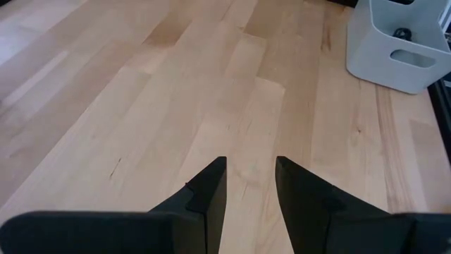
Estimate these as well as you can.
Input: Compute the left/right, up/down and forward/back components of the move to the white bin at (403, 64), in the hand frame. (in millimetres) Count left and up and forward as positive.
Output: (-243, 32, 242)
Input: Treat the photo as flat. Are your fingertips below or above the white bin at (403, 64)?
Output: below
